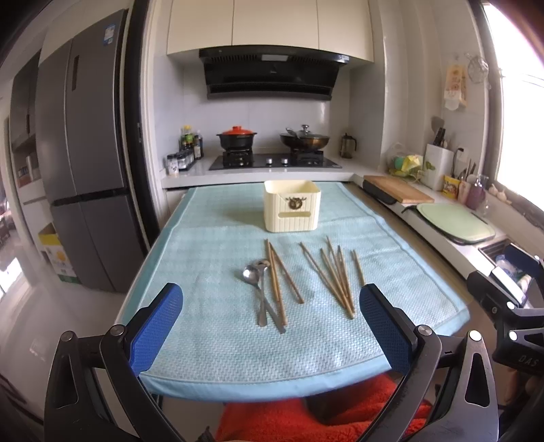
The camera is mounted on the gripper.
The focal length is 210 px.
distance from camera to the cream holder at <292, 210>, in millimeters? approx. 598 mm
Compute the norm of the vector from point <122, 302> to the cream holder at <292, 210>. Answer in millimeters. approx. 1416 mm
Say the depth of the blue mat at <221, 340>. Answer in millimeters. approx. 314 mm
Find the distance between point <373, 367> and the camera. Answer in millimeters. approx. 260 mm
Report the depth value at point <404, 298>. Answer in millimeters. approx. 380 mm
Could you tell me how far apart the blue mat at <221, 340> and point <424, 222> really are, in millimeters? approx. 672 mm
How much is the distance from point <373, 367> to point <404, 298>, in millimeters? approx. 191 mm
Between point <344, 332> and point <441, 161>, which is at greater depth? point <441, 161>
